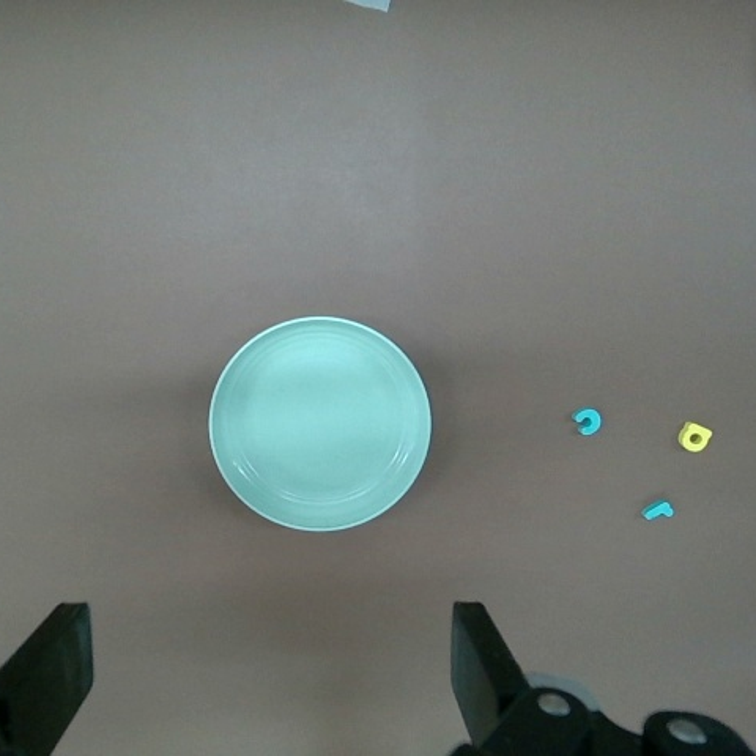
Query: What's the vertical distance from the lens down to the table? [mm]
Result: It's 550mm up.
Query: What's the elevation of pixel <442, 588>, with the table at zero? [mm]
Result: It's 0mm up.
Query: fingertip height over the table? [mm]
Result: The tips are 401mm up.
